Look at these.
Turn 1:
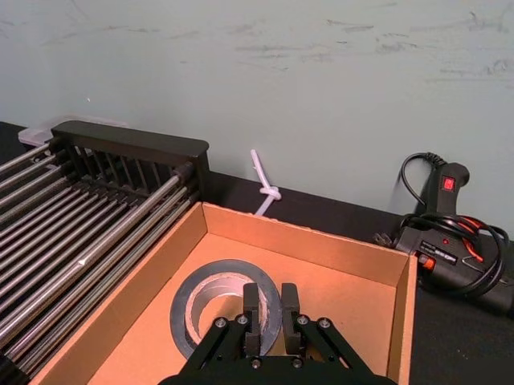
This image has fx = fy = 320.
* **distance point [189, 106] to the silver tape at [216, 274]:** 28 centimeters
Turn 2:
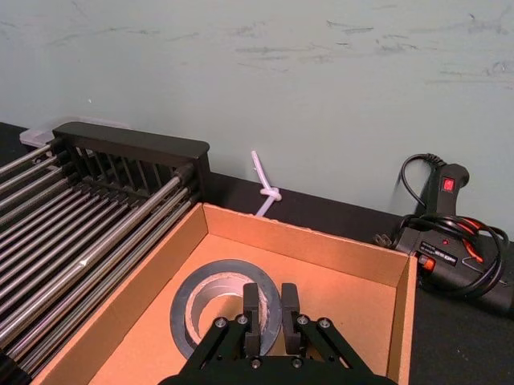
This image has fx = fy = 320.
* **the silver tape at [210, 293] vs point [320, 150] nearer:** the silver tape at [210, 293]
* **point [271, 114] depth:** 36 centimeters
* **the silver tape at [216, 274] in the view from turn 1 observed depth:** 19 centimeters
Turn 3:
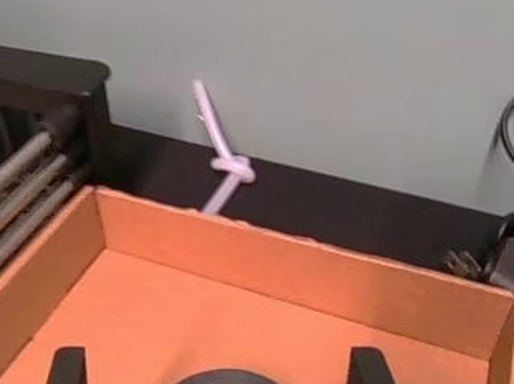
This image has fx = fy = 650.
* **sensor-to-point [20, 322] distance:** 28 centimeters
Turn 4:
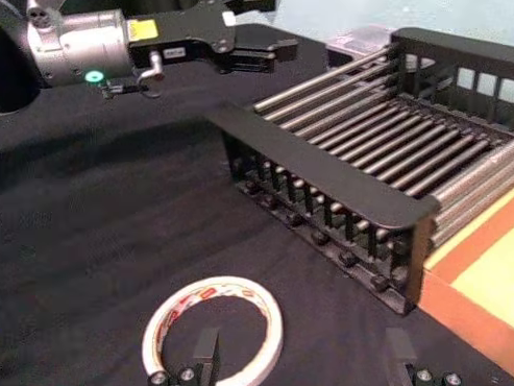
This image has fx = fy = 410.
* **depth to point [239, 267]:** 33 centimeters
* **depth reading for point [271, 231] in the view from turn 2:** 30 centimeters
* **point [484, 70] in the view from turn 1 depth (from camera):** 25 centimeters
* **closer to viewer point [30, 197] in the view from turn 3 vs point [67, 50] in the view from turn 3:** point [30, 197] in the view from turn 3
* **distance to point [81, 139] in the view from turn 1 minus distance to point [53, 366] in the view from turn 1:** 17 centimeters
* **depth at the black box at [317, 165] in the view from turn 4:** 27 centimeters
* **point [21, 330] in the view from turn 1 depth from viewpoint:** 18 centimeters
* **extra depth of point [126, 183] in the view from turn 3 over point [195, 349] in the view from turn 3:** 10 centimeters
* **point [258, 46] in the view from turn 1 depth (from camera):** 32 centimeters
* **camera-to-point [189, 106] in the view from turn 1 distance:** 40 centimeters
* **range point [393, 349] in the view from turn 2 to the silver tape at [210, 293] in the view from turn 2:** 13 centimeters
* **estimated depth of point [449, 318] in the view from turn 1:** 25 centimeters
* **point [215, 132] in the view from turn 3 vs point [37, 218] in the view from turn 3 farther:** point [215, 132] in the view from turn 3
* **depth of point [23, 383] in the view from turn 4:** 28 centimeters
